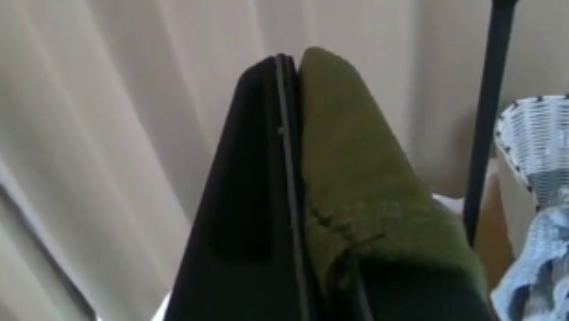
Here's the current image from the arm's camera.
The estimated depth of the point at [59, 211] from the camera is 0.854 m.
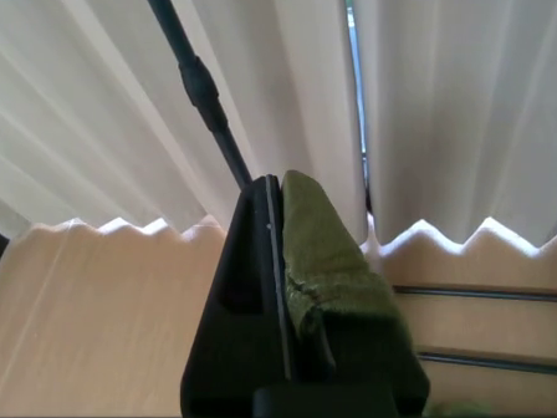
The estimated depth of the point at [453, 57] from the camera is 0.646 m.
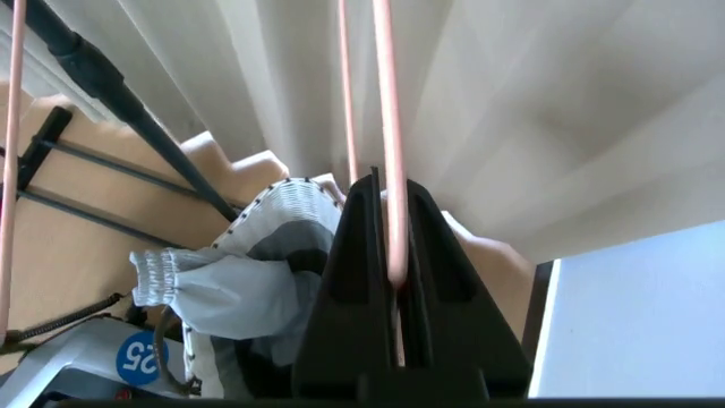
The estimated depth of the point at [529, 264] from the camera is 1.095 m.
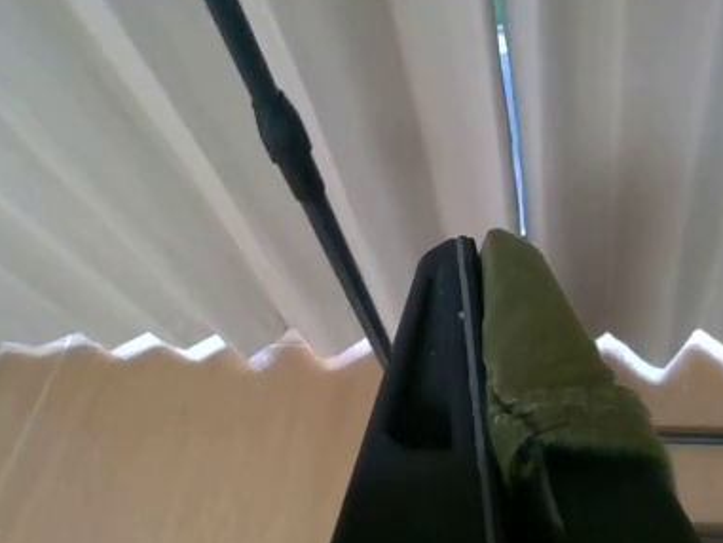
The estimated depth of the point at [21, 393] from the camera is 1.487 m.
